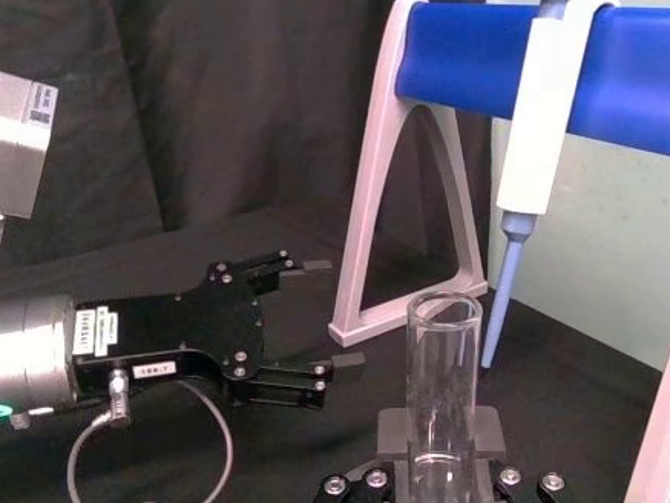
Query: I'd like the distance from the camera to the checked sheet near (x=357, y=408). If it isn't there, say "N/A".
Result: N/A
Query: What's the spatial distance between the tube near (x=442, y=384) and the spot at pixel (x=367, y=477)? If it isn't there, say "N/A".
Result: 2.9cm.
